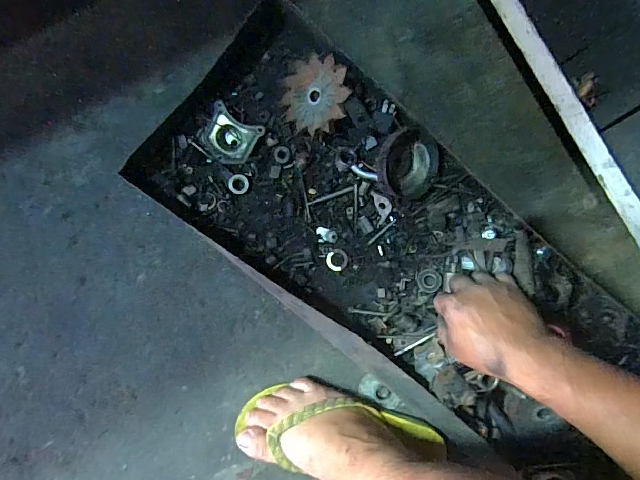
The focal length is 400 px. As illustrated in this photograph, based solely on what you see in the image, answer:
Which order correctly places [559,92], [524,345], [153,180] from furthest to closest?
[153,180] > [559,92] > [524,345]

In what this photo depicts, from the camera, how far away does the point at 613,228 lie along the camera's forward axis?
1.842ft

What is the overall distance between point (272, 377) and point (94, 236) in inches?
12.76

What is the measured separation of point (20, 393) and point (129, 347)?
16.3cm

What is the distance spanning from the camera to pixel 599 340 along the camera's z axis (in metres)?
0.54

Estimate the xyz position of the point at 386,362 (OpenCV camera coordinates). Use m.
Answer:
(0.088, 0.160, 0.520)

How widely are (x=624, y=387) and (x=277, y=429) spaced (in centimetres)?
37.9

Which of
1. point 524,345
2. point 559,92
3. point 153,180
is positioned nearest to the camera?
point 524,345

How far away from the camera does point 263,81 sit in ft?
1.80

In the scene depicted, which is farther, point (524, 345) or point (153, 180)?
point (153, 180)

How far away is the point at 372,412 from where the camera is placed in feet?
1.77

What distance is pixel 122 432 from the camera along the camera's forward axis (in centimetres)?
57.1

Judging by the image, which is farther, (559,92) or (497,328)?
(559,92)

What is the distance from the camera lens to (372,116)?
1.743 feet

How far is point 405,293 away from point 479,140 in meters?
0.26

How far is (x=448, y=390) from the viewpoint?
498 millimetres

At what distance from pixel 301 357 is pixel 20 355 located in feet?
1.30

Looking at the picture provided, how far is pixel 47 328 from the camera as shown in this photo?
0.58 meters

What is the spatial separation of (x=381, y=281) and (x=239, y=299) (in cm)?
20.1

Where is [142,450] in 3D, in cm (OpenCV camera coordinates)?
(-24.5, 29.3, 57.0)

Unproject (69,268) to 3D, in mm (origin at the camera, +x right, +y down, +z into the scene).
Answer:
(-356, 40, 584)

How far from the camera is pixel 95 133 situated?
1.888 ft
